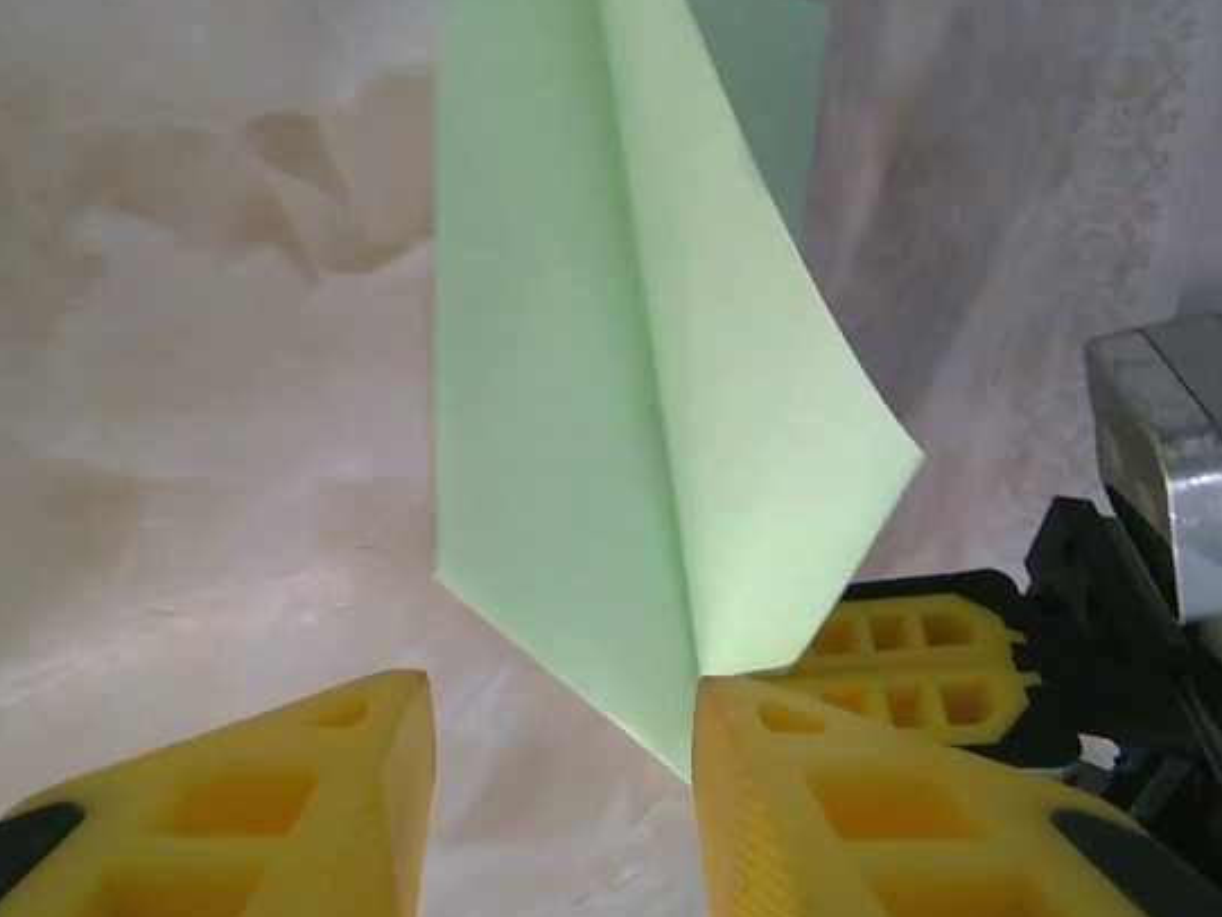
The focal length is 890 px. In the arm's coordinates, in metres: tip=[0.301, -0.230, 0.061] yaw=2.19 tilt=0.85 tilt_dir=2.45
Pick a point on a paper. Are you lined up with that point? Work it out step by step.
Paper: pixel (595, 143)
Spot straight below the gripper: (313, 578)
Gap right in the picture ≈ 0.056 m
Gap up in the picture ≈ 0.060 m
Picture right, in the arm's axes = (cos(yaw), sin(yaw)) = (cos(2.19), sin(2.19)) = (-0.580, 0.814)
Picture up, in the arm's axes = (-sin(yaw), cos(yaw)) = (-0.814, -0.580)
Move = gap right × picture right + gap up × picture up = 0.056 × (-0.580, 0.814) + 0.060 × (-0.814, -0.580) = (-0.081, 0.011) m
New position = tip + move = (0.301, -0.230) + (-0.081, 0.011) = (0.220, -0.219) m
Length of the move = √((-0.081)² + 0.011²) = 0.082 m
Lined up (within 0.02 m)? 0.082 ≥ 0.02, so no
